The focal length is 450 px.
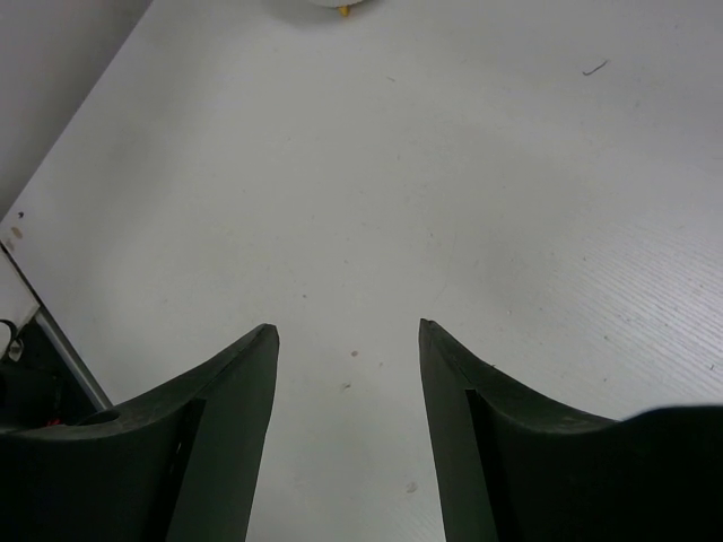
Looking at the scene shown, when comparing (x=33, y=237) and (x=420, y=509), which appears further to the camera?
(x=33, y=237)

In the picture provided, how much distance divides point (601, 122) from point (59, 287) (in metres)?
0.590

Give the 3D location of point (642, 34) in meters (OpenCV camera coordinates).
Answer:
(0.211, -0.182, 0.335)

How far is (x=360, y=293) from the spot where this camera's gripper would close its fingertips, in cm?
22.6

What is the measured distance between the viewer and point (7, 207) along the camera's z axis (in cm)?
64.2

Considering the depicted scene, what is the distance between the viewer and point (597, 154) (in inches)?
12.89

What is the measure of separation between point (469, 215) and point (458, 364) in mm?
268

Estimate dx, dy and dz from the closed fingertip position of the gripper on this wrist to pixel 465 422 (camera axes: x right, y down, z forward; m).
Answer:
(0.024, 0.008, -0.068)

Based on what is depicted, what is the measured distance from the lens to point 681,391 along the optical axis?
0.904 ft

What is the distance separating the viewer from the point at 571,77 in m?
0.348

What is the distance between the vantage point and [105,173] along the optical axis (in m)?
0.543

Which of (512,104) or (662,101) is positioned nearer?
(662,101)

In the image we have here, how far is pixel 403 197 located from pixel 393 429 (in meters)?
0.189

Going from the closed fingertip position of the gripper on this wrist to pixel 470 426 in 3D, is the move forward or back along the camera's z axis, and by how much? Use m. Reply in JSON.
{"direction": "back", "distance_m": 0.071}

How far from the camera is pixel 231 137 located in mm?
474

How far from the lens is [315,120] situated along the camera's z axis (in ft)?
1.429

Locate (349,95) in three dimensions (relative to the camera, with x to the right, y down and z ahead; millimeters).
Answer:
(-14, -171, 427)

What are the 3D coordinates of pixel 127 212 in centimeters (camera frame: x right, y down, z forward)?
(-27.3, -7.1, 51.1)

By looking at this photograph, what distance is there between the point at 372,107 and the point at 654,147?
9.12 inches

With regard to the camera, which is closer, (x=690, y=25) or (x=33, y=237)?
(x=690, y=25)

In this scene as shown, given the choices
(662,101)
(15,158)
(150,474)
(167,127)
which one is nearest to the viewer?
(150,474)

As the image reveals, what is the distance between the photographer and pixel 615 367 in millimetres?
292

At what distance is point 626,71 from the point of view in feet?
1.092

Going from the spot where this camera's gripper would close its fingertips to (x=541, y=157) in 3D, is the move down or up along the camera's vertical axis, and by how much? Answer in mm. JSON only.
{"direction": "up", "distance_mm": 109}

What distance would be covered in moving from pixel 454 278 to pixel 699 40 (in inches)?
9.62

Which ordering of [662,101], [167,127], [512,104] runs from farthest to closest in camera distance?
1. [167,127]
2. [512,104]
3. [662,101]

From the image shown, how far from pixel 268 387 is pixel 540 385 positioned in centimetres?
23.6
